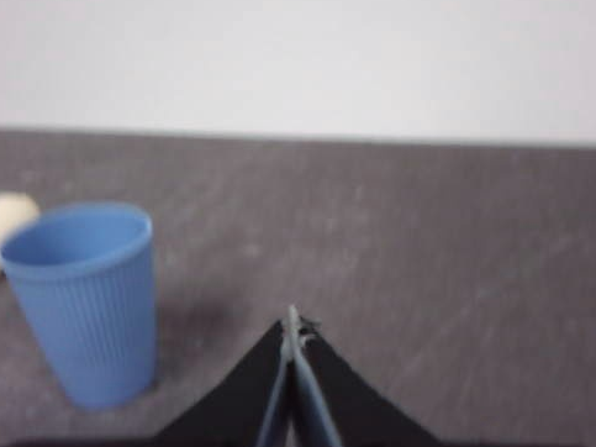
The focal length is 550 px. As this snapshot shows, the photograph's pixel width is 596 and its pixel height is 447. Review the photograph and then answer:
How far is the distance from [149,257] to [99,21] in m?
0.564

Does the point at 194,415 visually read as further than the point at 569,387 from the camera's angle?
No

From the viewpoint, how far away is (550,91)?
0.691 meters

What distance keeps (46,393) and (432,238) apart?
337 millimetres

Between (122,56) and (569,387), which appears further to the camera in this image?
(122,56)

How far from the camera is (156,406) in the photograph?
334 millimetres

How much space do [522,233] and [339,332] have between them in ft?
0.717

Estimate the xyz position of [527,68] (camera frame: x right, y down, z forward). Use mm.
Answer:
(279, -189, 684)

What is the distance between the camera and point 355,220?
0.551m

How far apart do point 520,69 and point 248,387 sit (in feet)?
2.258

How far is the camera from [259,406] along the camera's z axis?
3.52 inches

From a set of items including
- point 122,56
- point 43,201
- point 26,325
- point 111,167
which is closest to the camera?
point 26,325

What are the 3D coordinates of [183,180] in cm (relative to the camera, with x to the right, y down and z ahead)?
(-13.6, -5.1, 66.0)

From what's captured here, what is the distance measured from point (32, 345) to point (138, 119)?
491mm

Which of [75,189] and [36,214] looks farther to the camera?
[75,189]

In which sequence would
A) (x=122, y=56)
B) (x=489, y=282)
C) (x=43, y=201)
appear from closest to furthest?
(x=489, y=282), (x=43, y=201), (x=122, y=56)

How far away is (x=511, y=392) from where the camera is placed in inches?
13.24

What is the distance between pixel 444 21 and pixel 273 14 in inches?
8.39

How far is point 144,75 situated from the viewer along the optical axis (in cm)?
78.6

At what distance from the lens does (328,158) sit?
27.97 inches

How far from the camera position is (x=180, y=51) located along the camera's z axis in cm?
76.0

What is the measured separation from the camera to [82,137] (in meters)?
0.827

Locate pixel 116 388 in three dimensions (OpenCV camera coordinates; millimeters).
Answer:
(-107, 97, 327)
